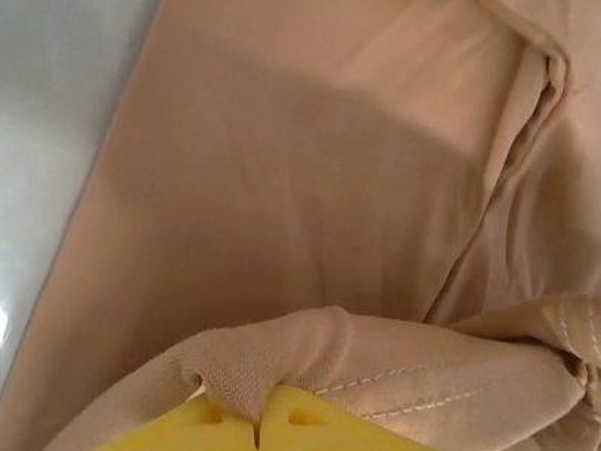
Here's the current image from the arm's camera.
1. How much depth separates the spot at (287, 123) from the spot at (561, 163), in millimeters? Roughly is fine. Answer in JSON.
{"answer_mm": 46}
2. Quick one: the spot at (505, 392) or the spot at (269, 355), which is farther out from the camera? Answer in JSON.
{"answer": "spot at (505, 392)"}
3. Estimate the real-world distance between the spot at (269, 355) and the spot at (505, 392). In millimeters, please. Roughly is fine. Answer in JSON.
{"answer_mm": 66}
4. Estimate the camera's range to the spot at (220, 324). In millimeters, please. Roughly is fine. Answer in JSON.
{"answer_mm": 151}
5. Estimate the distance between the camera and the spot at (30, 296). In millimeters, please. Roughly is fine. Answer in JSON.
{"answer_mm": 123}
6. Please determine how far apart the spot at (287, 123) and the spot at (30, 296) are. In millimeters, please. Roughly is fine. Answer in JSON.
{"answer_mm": 69}
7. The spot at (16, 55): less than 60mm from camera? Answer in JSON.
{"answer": false}
